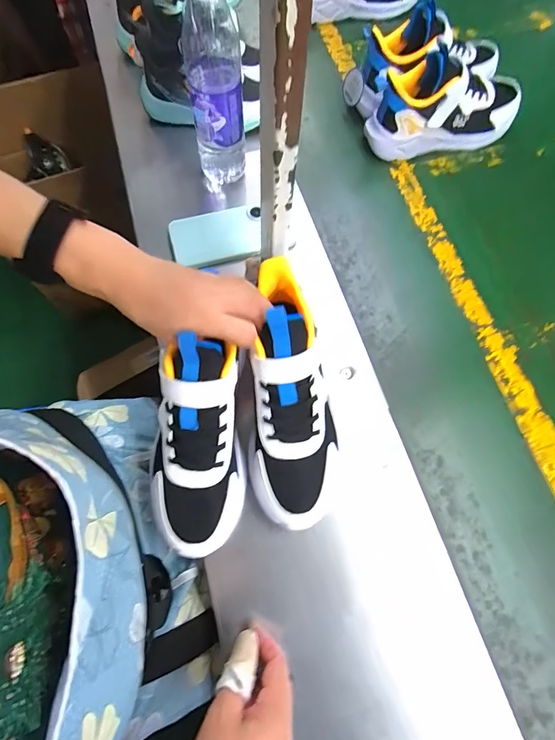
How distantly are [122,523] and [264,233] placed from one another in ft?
0.981

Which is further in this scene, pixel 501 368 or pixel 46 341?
pixel 46 341

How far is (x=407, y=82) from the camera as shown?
55.6 cm

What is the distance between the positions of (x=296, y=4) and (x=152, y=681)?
1.695ft

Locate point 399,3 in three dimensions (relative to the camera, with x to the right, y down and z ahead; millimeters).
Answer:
(220, -663, 689)

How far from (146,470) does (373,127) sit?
1.901ft

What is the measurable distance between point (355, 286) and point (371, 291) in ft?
0.069

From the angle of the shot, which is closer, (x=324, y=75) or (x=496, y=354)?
(x=496, y=354)

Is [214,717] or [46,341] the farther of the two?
[46,341]

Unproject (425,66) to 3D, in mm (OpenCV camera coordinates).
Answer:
(209, -430, 540)

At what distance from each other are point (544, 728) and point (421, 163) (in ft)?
2.293

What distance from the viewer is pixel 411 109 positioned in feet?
1.724

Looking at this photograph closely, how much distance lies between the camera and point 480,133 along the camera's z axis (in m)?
0.586

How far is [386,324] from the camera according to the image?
496mm

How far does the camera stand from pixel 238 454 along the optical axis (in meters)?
0.393

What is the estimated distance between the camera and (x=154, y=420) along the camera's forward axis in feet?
1.502

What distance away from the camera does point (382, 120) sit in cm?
55.5

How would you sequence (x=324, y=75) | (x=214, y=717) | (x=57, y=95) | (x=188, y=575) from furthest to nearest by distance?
(x=57, y=95) > (x=324, y=75) > (x=188, y=575) > (x=214, y=717)

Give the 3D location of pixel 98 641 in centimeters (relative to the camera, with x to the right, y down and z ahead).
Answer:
(-11.7, 17.8, 25.0)

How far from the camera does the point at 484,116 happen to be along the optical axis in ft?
1.881

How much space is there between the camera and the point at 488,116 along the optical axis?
0.575 metres

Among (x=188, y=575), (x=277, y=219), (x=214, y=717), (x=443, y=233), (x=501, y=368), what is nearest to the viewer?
(x=214, y=717)

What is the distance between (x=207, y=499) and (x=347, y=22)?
848 mm
